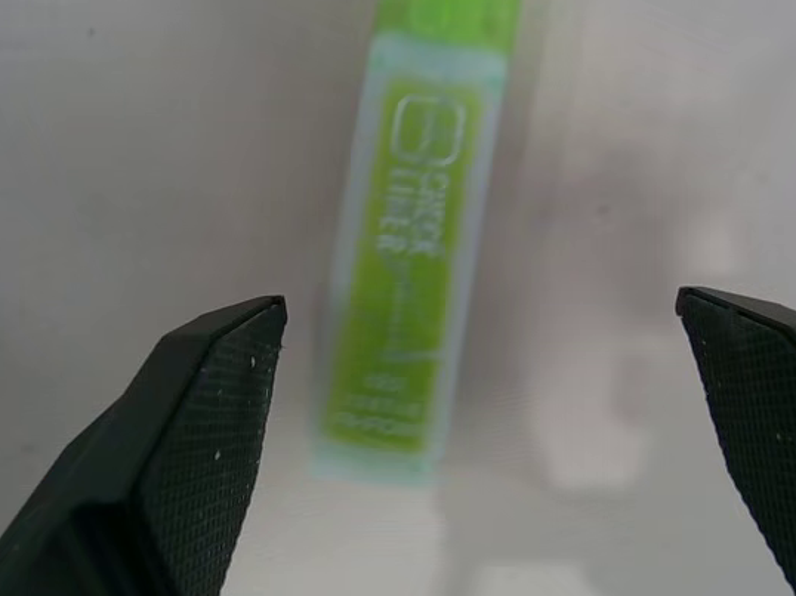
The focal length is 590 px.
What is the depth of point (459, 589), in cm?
11.6
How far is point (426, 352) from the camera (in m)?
0.096
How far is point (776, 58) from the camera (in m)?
0.116
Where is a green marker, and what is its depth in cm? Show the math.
Pixel: (434, 87)
Endpoints: (349, 175), (483, 198)
Size in the image = √((483 - 349)² + (198 - 175)²) = 136 px
Actual size ≈ 2.3 cm
Depth = focal length · actual size / size in the image = 590 · 2.3 / 136 = 10.0 cm
